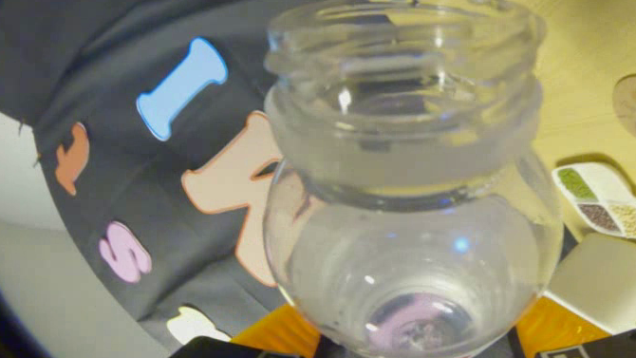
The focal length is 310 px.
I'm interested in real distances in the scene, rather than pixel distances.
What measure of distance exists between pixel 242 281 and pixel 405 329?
776 millimetres

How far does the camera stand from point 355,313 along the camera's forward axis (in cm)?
7.6

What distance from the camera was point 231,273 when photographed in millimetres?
770

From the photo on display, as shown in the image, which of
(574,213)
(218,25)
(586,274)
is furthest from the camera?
(218,25)

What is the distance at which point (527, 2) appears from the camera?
0.663ft

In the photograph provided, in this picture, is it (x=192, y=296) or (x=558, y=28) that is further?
(x=192, y=296)

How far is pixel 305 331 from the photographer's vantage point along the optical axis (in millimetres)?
101

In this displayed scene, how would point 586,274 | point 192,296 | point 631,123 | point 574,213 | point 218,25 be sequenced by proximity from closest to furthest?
point 631,123
point 586,274
point 574,213
point 218,25
point 192,296

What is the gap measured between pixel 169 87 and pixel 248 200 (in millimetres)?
425

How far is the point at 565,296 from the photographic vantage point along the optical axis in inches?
11.80

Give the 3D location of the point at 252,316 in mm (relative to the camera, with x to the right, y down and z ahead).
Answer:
(-209, 423, 771)

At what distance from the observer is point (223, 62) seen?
0.73 m

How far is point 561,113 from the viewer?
0.28m

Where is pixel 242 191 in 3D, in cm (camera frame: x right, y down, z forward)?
(-18.6, 3.5, 74.3)

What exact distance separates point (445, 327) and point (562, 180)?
1.292ft

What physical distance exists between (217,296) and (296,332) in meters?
0.81

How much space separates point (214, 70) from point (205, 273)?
23.40 inches

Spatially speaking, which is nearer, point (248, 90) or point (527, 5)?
point (527, 5)

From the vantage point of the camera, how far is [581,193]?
301 millimetres

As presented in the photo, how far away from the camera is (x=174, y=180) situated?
0.79m

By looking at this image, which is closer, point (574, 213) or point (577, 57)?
point (577, 57)

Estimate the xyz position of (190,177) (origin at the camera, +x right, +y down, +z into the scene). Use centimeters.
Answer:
(-34.2, 0.0, 77.5)

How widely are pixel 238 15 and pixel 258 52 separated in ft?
0.49
